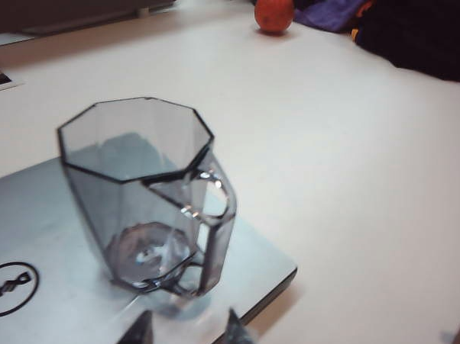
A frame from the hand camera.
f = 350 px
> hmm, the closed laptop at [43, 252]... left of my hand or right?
Should be left.
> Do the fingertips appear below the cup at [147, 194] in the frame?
Yes.
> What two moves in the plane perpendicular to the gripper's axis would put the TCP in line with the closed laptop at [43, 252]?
Go 12 cm to the left and 8 cm down.
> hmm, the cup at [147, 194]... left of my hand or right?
Should be left.
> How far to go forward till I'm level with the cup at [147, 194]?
Around 7 cm to go.
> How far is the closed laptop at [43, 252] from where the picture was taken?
24 cm, roughly.
